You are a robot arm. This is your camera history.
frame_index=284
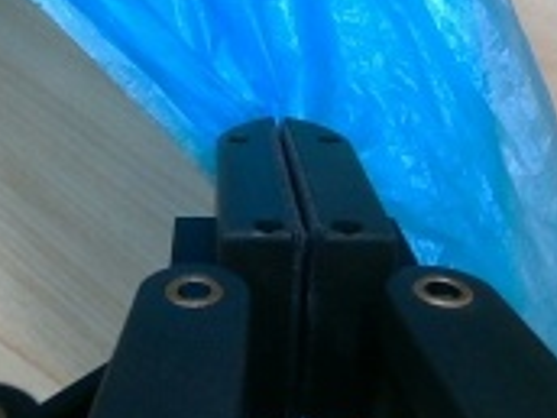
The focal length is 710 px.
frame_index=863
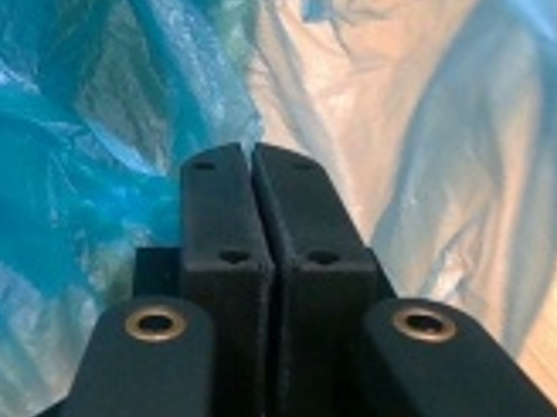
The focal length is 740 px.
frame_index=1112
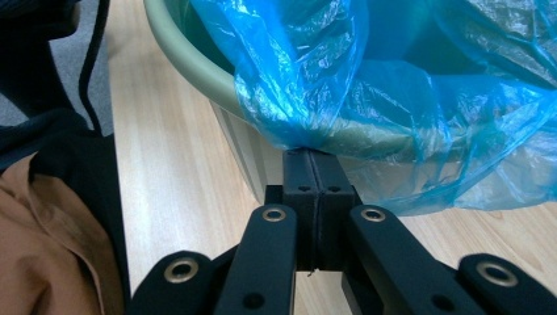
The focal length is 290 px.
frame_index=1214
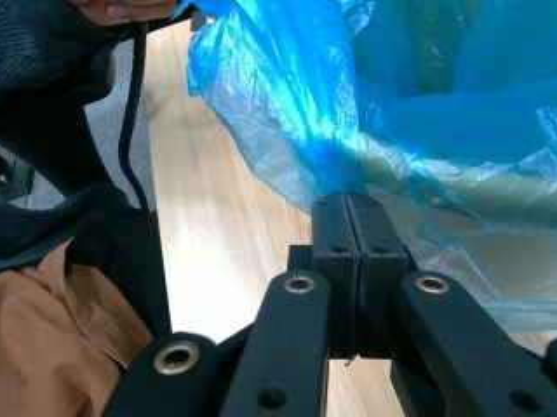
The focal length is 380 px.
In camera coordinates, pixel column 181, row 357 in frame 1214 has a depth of 0.06 m.
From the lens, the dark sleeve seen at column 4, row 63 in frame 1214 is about 0.33 m away.
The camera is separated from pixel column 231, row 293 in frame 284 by 0.07 m.
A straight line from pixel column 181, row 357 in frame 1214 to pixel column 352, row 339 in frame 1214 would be 0.04 m long.
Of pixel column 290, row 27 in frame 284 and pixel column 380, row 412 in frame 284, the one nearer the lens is pixel column 380, row 412 in frame 284.
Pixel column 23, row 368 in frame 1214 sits 0.27 m from the camera.
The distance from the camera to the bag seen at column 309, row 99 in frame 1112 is 0.10 m.
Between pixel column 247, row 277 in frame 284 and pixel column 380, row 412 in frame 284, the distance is 0.02 m.
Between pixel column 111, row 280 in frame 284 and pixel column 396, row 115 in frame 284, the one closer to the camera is pixel column 396, row 115 in frame 284.
